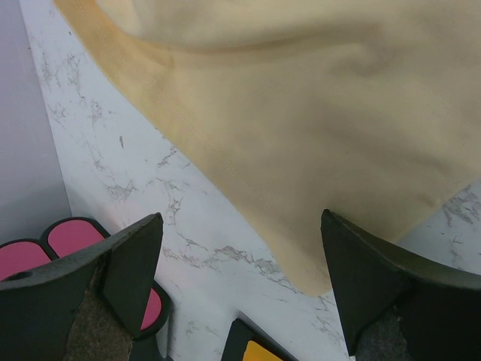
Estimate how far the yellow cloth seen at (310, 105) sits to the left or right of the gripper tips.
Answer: Right 3.2 centimetres
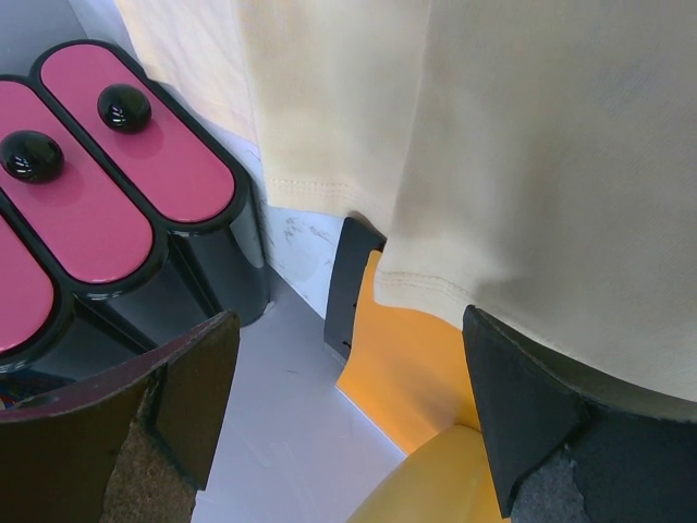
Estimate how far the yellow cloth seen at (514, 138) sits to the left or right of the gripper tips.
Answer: Right 4.2 centimetres
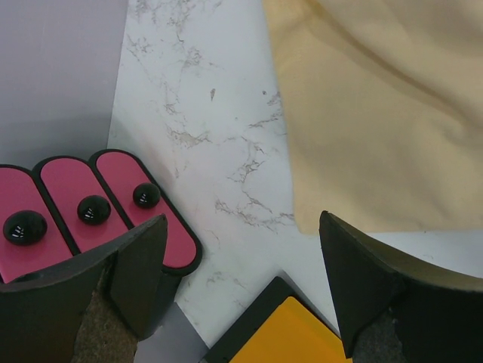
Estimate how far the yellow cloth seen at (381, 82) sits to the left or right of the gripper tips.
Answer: Right 8.7 centimetres
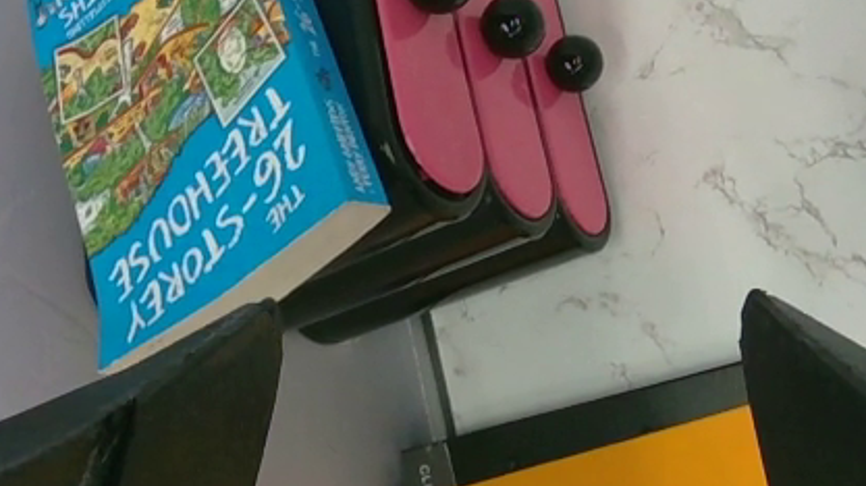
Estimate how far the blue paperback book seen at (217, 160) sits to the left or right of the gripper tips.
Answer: Left 10.9 centimetres
